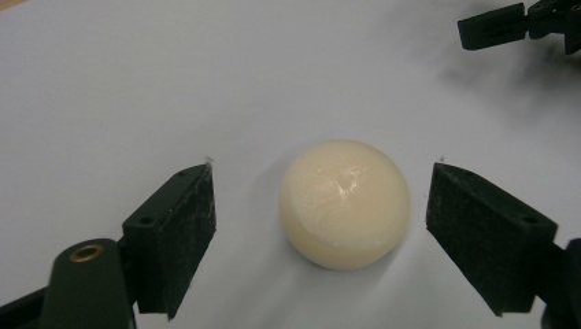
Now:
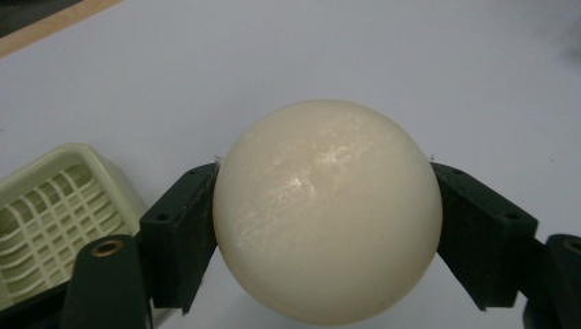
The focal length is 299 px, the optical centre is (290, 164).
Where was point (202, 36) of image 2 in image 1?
[39, 71]
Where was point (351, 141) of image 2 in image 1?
moved
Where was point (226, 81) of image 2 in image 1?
[56, 125]
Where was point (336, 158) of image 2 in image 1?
moved
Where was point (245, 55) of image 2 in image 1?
[88, 92]
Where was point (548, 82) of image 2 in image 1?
[424, 108]
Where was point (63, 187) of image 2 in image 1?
out of view
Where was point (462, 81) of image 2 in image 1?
[333, 111]
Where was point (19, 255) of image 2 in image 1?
out of view
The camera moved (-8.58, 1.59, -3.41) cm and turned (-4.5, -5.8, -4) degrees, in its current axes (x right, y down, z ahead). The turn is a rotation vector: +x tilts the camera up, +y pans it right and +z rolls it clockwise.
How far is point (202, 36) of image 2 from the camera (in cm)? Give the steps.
Same point in image 1: (39, 71)
Lens distortion: small
With the camera's turn undone = (39, 71) rotated by (4.5, 5.8, 4) degrees = (88, 37)
Parallax in x = 88 - 202 = -114 px
Pixels from centre = 88 - 290 = -202 px
Depth = (focal length * move right - pixels from centre * move ahead) / parallax = (299 * (-8.58) - (-202) * (-3.41)) / (-114) = (-2565.42 - 688.82) / (-114) = -3254.24 / (-114) = 28.5 cm
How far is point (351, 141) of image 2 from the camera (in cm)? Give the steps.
Same point in image 1: it moved, so can't triangulate
Depth: about 7.7 cm
